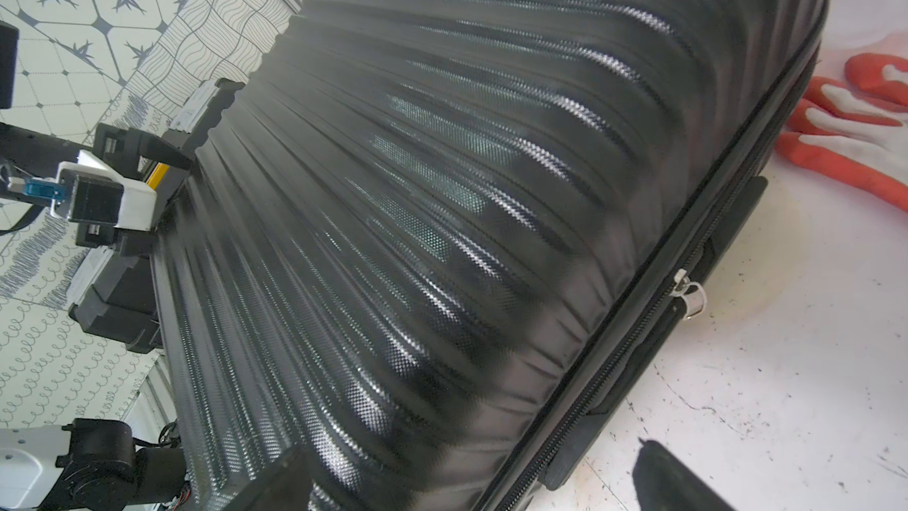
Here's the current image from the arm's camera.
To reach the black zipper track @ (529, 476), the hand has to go right.
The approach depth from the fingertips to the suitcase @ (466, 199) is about 5.4 centimeters.
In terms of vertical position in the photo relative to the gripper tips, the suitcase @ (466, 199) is further up.
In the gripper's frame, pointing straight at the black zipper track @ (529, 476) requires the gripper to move down.
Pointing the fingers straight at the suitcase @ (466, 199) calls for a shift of 0.1 centimeters left and 5.4 centimeters up.
